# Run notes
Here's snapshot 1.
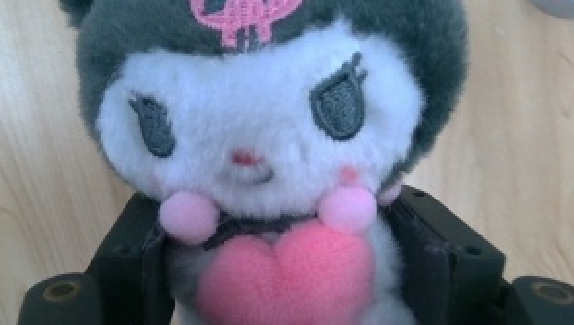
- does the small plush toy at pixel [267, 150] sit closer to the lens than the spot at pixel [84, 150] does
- Yes
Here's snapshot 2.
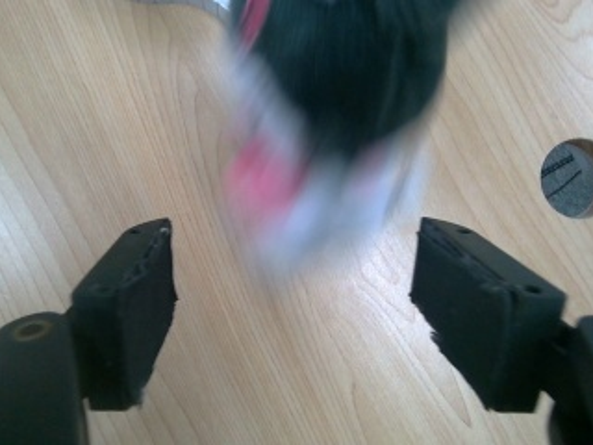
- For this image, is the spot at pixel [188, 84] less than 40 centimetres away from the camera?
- Yes
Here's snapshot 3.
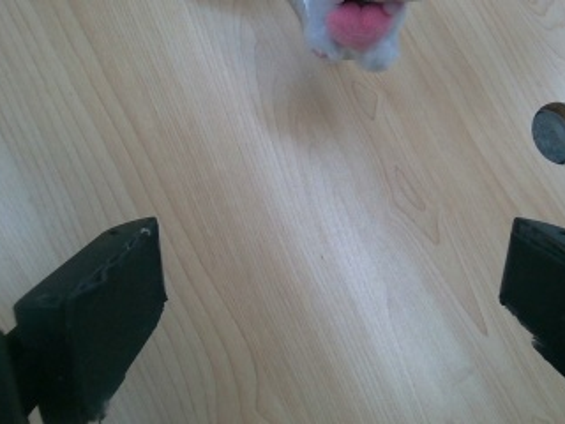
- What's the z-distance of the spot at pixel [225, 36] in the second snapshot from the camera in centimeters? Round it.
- 24 centimetres
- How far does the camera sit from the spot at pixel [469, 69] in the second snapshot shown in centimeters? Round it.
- 26 centimetres
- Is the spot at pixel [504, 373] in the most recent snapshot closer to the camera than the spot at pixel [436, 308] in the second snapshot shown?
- No
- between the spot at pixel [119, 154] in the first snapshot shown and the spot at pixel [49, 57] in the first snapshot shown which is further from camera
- The spot at pixel [49, 57] in the first snapshot shown
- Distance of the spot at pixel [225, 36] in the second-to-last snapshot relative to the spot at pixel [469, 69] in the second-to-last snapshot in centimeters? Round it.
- 15 centimetres
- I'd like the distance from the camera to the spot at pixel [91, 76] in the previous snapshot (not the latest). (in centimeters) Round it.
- 23 centimetres
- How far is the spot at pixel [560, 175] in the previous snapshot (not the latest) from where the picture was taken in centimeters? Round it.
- 27 centimetres
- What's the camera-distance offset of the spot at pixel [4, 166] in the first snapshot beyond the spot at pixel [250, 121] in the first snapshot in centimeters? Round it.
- 13 centimetres
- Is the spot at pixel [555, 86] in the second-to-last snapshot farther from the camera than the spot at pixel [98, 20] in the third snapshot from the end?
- Yes
